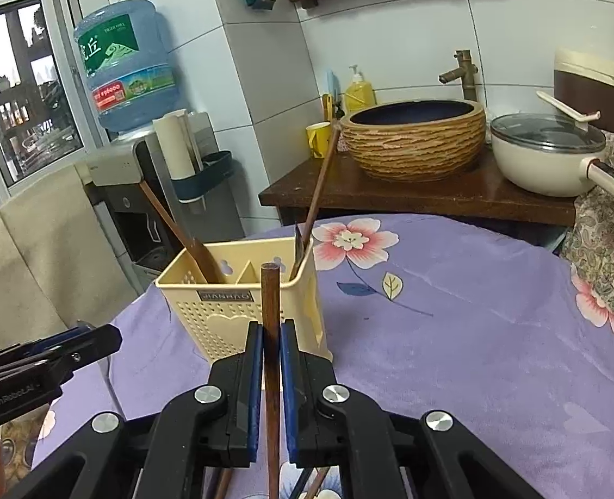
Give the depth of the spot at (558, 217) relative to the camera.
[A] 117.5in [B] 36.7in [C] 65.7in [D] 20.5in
D
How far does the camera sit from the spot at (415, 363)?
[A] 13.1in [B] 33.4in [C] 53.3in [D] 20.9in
A
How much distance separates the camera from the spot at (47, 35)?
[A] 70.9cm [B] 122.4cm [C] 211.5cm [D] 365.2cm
A
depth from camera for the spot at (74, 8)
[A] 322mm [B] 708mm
B
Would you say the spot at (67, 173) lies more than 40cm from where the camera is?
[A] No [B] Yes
B
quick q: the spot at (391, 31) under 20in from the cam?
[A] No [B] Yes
A
